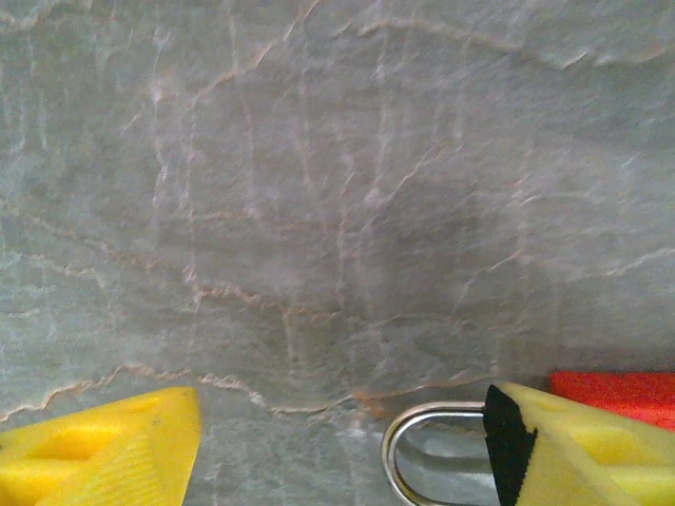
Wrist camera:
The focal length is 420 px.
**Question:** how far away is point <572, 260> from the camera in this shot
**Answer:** 10.0 centimetres

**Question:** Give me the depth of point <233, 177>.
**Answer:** 11.6 centimetres

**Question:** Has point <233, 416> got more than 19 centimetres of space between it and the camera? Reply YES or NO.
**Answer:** NO

